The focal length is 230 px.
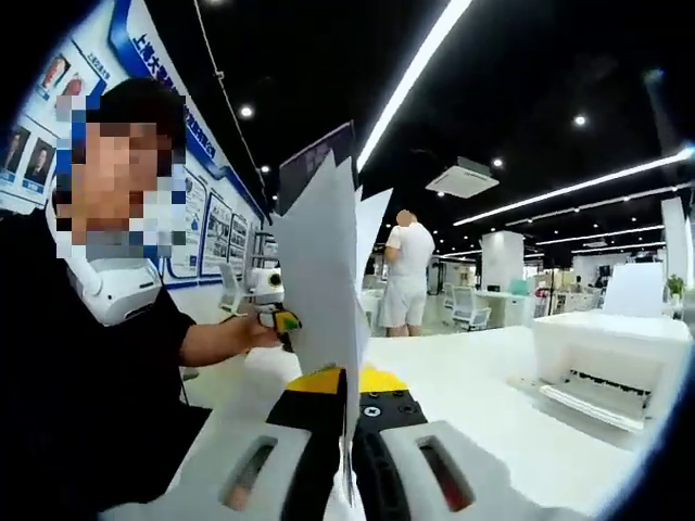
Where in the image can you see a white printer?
[607,361]

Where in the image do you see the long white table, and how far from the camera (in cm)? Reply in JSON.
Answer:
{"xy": [478, 380], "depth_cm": 40.1}

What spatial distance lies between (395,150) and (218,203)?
2688 millimetres

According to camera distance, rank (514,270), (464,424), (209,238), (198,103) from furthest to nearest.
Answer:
1. (514,270)
2. (209,238)
3. (198,103)
4. (464,424)

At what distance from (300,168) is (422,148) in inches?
101.63

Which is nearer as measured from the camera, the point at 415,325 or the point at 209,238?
the point at 415,325

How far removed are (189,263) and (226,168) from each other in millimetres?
1575

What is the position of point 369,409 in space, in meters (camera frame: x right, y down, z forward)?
(0.009, 0.056, 0.074)

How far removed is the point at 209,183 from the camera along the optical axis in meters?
2.342

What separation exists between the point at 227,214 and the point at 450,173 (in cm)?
341.1

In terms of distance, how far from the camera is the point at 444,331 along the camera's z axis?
359.8 centimetres

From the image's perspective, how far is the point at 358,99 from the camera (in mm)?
2144

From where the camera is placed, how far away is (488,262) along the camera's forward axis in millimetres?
4950

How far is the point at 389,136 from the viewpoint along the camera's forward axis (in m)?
2.760

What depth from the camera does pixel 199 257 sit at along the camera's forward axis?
2.312 metres

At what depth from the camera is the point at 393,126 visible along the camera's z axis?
2.527 m

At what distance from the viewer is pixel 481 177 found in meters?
2.766

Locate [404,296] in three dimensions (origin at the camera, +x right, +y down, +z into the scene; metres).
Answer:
(0.449, 0.258, 1.722)

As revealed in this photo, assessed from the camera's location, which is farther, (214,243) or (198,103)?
(214,243)
